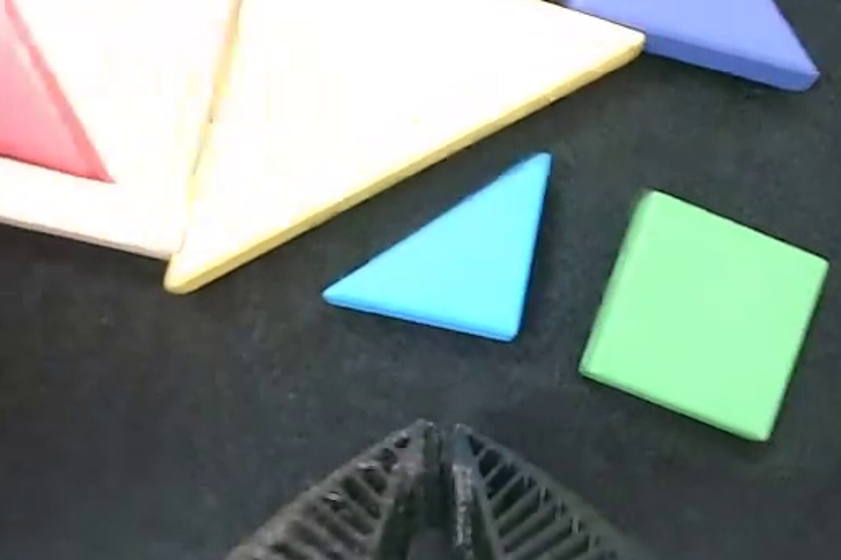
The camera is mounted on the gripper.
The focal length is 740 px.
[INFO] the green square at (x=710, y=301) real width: 36 millimeters
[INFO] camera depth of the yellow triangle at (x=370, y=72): 133 millimeters
